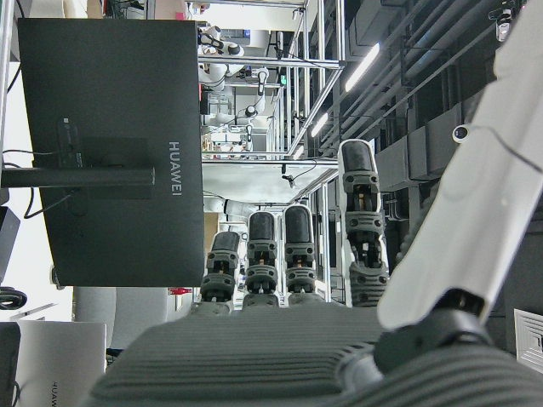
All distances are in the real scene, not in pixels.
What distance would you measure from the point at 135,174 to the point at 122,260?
224 mm

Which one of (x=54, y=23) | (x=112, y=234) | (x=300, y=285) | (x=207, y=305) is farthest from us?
(x=112, y=234)

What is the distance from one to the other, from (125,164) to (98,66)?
7.12 inches

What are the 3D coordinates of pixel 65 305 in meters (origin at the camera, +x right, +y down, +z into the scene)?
(-0.594, 0.293, 1.134)

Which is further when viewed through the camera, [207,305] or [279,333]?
[207,305]

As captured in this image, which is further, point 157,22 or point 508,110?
point 157,22

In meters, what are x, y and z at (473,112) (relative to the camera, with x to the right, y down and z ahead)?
(0.050, -0.022, 0.098)

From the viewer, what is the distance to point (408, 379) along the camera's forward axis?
78mm

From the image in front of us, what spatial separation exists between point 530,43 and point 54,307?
1.209 m

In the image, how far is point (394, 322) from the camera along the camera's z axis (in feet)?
0.323

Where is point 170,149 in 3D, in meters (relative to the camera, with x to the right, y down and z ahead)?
(-0.193, -0.103, 0.756)

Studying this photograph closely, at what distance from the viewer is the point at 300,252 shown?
9.03 inches

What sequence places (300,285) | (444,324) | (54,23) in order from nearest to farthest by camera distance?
(444,324)
(300,285)
(54,23)

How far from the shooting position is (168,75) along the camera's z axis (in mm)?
718

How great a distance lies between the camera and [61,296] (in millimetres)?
1113

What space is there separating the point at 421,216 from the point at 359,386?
0.046m

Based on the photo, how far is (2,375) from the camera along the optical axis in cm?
73.4

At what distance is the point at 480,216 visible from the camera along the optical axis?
0.288 feet

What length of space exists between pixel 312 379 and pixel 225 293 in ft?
0.363

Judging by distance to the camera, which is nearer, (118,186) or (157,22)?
(157,22)

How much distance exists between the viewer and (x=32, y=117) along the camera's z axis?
2.404 feet

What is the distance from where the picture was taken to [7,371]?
742 mm
